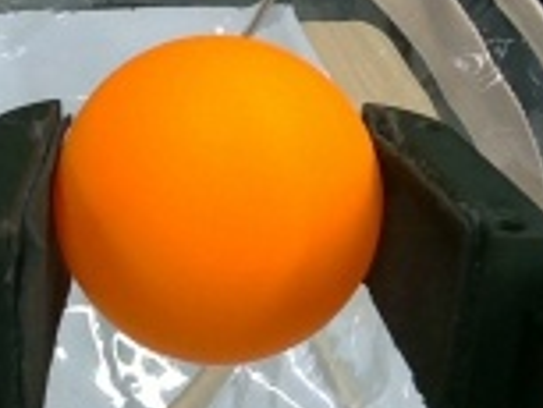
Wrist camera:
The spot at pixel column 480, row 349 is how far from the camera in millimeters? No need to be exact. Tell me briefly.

The spot at pixel column 480, row 349 sits 78 millimeters from the camera.

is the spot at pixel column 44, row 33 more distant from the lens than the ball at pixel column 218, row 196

Yep.

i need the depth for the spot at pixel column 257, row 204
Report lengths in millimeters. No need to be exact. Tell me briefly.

The spot at pixel column 257, row 204 lies at roughly 80 millimeters from the camera.

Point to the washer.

I'd need a view that shows the washer, and this one doesn't.

